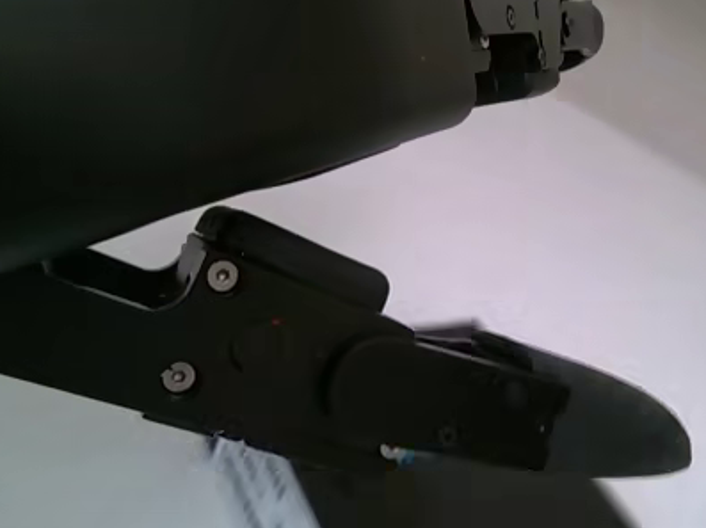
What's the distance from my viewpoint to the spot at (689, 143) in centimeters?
48.0cm

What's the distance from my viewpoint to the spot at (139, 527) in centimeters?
20.4cm

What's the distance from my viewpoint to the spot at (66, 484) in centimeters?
20.9cm

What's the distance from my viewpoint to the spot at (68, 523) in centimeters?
20.2cm

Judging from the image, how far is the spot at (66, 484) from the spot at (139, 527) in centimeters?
2.5cm

